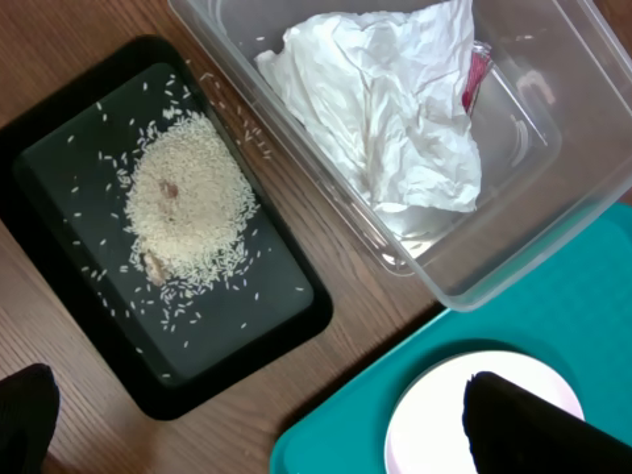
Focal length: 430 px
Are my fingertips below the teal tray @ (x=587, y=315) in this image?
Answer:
Yes.
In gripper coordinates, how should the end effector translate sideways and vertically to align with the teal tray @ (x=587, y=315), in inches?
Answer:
Right: 12.1 in, down: 6.6 in.
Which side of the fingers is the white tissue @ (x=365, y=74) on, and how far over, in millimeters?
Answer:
Right: 77 mm.
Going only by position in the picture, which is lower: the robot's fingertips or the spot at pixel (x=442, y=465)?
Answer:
The spot at pixel (x=442, y=465).
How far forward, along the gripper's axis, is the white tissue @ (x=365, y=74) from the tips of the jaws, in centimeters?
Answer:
Around 27.4 cm.
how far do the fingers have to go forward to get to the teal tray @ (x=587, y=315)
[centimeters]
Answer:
Around 25.7 cm.
